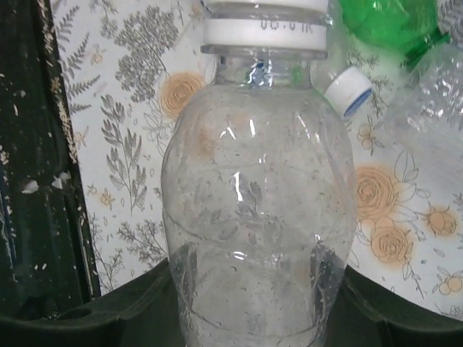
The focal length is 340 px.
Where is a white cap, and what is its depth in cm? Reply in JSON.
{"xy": [349, 90], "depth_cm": 21.2}
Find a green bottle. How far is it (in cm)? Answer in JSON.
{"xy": [403, 26], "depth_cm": 22.1}
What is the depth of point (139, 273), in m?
0.283
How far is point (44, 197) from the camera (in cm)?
30.9
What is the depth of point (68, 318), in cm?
7.2
